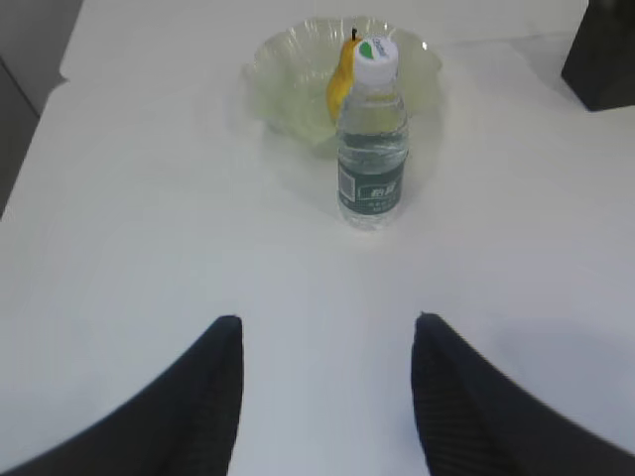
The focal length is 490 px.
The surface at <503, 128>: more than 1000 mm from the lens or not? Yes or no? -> No.
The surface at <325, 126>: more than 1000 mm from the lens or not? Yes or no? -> No.
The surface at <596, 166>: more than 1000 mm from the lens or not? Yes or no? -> No.
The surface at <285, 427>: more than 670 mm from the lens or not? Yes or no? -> No.
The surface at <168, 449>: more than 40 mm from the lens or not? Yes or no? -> Yes.
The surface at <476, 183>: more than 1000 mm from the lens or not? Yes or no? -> No.
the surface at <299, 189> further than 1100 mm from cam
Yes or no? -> No.
